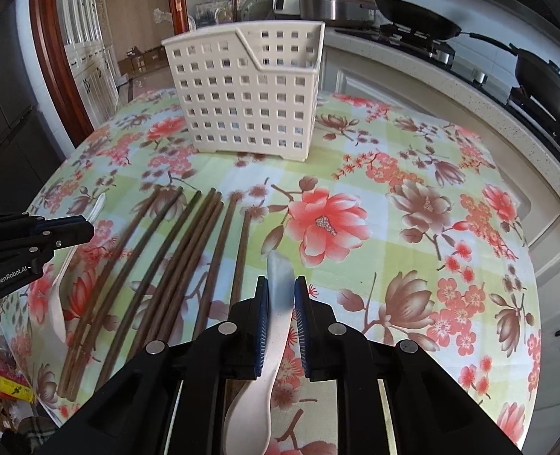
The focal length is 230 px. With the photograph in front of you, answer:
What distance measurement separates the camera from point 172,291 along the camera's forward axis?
16.4cm

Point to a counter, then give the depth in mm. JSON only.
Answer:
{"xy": [446, 80], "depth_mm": 294}

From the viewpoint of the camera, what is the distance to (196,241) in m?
0.191

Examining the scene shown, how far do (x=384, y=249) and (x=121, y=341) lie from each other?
23.3 centimetres

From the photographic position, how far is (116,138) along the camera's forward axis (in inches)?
12.52

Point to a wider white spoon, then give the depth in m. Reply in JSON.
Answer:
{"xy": [277, 273], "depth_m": 0.135}

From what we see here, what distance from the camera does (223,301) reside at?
16.2 cm

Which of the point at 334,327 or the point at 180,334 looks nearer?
the point at 334,327

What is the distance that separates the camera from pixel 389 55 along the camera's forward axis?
371 mm

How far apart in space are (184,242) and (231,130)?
12.9 cm

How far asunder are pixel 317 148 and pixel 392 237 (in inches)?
5.45

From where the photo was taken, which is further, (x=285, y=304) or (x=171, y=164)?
(x=171, y=164)

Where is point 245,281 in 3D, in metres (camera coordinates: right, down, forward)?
(-0.026, 0.041, 0.172)

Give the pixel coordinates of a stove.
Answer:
[533,118]

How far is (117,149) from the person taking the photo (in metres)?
0.296

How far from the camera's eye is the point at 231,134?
0.236 meters

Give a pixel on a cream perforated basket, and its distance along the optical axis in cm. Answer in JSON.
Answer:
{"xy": [250, 91], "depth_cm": 18.9}

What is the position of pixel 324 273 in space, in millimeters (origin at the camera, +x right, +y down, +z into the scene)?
(34, 35, 175)

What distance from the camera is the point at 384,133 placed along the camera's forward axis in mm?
294

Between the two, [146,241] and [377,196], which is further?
[377,196]

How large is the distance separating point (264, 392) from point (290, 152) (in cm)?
22.0
